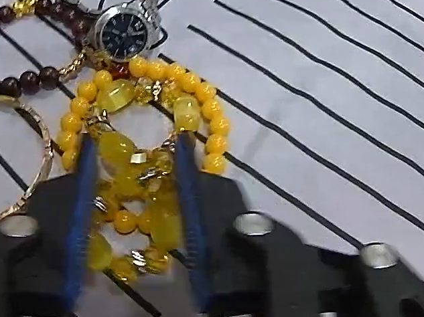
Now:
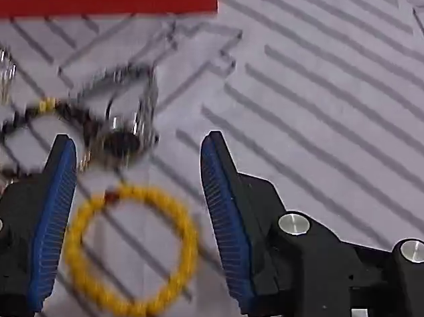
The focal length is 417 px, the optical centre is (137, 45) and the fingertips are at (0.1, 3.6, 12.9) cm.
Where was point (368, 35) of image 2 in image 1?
out of view
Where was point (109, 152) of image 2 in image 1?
[108, 51]
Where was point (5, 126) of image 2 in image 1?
out of view
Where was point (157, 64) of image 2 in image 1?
out of view
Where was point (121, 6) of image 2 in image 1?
out of view
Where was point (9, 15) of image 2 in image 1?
out of view
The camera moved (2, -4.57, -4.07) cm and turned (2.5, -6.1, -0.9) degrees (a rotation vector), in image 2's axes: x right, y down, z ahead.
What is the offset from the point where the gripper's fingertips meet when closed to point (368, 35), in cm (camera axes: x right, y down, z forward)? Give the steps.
In image 1: out of view, so can't triangulate
Depth by eye ≈ 23.1 cm
Right of the camera ≈ 14.4 cm
Down from the camera ≈ -0.7 cm
Offset = (right, down, depth) − fingertips = (14.4, -0.7, 23.1) − (0.1, 3.6, 12.9) = (14.3, -4.3, 10.2) cm
Would closing now pinch that exact spot? no
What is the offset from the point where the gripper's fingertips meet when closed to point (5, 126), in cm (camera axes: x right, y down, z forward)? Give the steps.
In image 1: out of view, so can't triangulate
Depth by eye ≈ 22.7 cm
Right of the camera ≈ -7.5 cm
Down from the camera ≈ 4.7 cm
Offset = (right, down, depth) − fingertips = (-7.5, 4.7, 22.7) − (0.1, 3.6, 12.9) = (-7.6, 1.1, 9.8) cm
Would closing now pinch that exact spot? no
